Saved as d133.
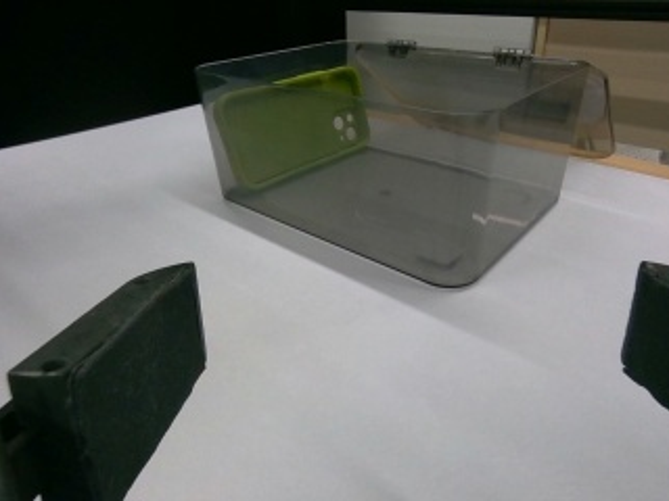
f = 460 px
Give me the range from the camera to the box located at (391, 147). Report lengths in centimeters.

23.0

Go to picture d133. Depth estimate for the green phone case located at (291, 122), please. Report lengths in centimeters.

27.5

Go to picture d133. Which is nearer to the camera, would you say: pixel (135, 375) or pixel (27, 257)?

pixel (135, 375)

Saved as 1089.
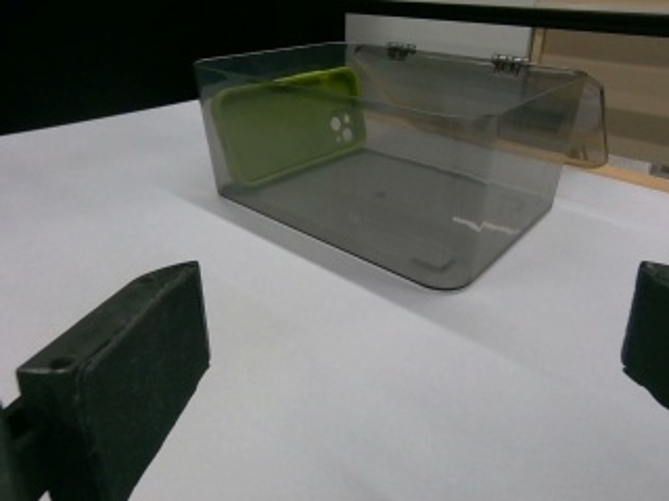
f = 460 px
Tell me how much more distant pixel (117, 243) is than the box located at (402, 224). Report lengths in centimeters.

6.3

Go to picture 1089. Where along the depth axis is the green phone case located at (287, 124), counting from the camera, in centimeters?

27.8

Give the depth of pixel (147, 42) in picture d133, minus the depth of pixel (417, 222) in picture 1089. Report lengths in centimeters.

103.0

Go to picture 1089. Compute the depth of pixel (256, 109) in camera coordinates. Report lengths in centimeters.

29.4

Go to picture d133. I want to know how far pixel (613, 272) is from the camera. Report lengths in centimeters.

25.4

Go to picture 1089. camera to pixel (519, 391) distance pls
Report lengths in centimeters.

19.1

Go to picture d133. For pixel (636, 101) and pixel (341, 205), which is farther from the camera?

pixel (636, 101)

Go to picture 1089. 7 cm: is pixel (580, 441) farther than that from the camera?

Yes

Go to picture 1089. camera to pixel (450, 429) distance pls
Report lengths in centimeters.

17.7

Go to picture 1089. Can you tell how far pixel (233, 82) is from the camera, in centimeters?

29.9

